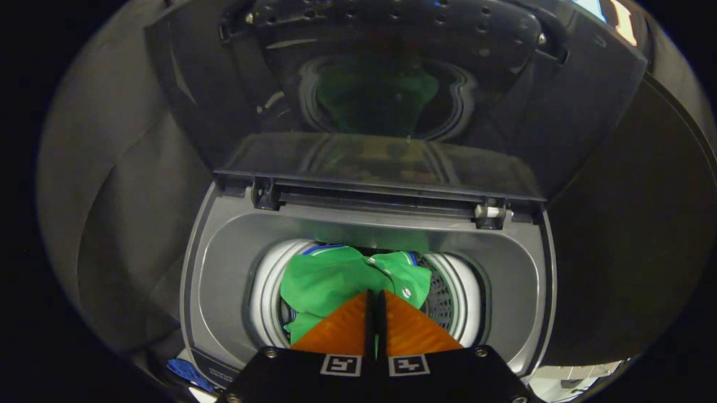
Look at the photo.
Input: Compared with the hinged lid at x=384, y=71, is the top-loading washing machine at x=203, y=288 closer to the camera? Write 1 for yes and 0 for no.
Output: 0
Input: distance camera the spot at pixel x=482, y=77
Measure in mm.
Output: 100
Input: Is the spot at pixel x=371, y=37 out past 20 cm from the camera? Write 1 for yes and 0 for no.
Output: 0
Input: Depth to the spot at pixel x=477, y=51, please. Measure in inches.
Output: 3.4
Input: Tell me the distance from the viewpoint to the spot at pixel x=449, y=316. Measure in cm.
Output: 23.9
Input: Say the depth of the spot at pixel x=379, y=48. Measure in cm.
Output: 9.6
